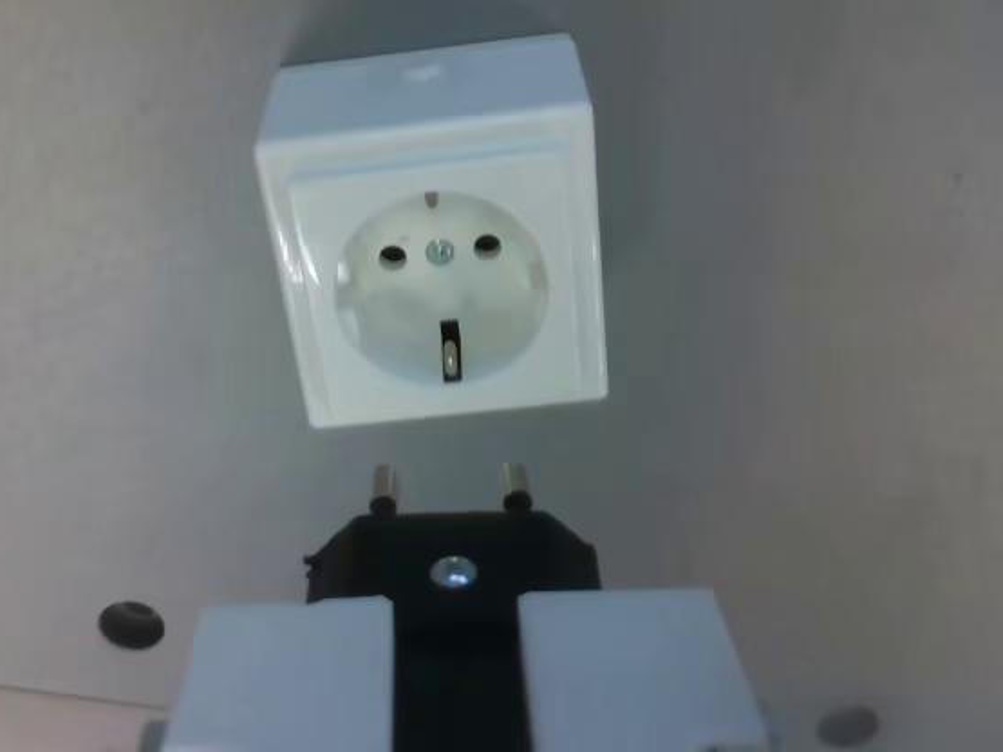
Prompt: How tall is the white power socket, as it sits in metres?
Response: 0.052 m

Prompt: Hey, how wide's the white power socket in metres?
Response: 0.059 m

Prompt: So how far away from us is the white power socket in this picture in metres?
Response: 0.209 m

